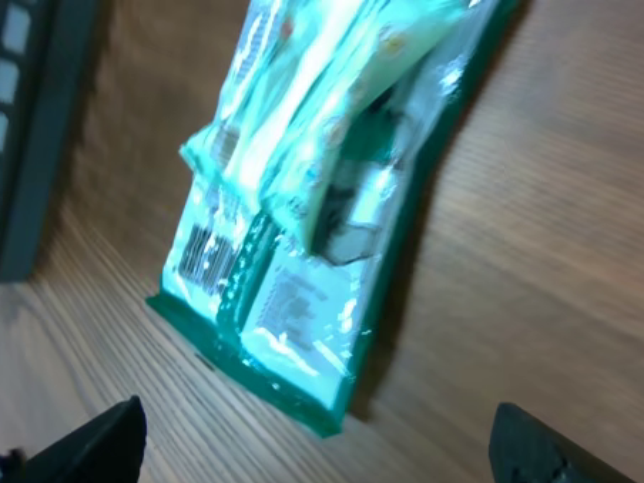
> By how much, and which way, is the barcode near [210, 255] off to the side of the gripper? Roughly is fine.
left by 2 inches
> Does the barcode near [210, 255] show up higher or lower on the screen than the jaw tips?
higher
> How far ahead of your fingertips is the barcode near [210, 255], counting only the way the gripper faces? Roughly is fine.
6 inches
